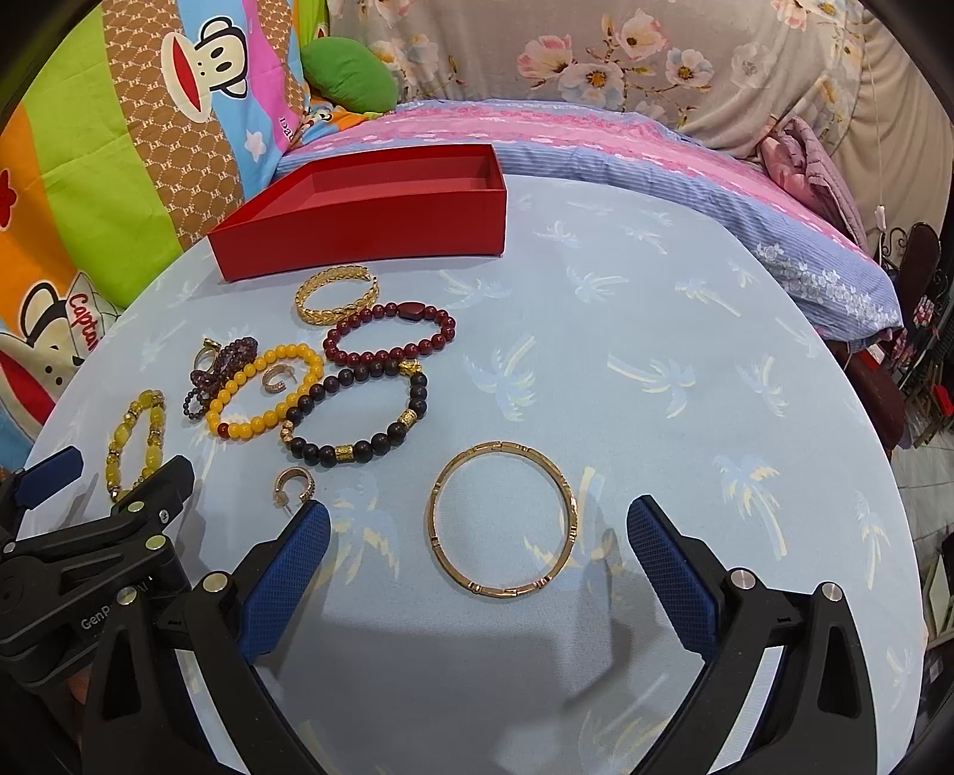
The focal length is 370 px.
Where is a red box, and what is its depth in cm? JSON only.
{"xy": [422, 200], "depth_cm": 21.9}
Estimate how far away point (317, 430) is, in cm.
15.6
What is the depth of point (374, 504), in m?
0.13
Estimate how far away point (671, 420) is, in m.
0.16
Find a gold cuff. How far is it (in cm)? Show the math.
Pixel: (508, 448)
Edge pixels: (426, 519), (577, 519)
Span in the image = 577 - 426 = 151 px
True span ≈ 5.6 cm
Depth = focal length · true span / span in the image = 370 · 5.6 / 151 = 13.7 cm
